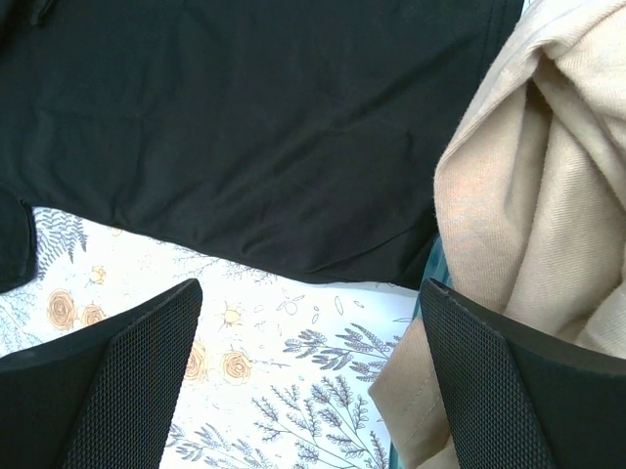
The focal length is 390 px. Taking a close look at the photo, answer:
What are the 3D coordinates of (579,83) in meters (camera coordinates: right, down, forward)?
(0.074, -0.043, 0.105)

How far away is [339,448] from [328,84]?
0.245 m

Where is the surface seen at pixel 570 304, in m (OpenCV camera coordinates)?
(0.075, 0.019, 0.111)

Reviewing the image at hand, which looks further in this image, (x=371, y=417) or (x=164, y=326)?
(x=371, y=417)

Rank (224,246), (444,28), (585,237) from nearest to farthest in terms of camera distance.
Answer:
(585,237) → (444,28) → (224,246)

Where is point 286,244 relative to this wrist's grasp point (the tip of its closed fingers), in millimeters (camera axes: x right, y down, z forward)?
(-18, -15, 119)

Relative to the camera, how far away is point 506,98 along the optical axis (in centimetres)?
11.6

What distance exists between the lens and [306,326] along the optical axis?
10.38 inches

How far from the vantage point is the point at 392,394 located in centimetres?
14.5

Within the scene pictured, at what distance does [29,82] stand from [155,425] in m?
0.402

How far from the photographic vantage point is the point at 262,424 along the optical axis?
0.901ft

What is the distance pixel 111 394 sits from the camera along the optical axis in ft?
0.276

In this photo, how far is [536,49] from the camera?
4.21 inches

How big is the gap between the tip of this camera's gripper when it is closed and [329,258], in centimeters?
10.6

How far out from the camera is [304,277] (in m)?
0.262

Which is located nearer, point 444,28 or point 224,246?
point 444,28

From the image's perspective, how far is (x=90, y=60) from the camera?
339 millimetres

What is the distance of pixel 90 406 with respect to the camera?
0.076 metres

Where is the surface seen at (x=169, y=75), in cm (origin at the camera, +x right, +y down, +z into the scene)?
(-11.5, -13.1, 30.6)

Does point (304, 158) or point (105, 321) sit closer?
point (105, 321)

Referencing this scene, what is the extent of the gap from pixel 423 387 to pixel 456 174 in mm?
77

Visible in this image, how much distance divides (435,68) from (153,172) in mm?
224

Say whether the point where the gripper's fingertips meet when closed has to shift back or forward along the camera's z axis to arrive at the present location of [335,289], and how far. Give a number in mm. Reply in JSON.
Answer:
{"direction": "forward", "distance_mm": 108}

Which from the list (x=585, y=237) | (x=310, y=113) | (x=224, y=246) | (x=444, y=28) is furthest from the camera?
(x=224, y=246)

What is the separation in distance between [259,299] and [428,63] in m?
0.192

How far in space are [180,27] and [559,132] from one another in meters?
0.293

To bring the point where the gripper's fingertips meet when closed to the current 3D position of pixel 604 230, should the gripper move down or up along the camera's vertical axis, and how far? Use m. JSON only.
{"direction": "up", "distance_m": 0.022}
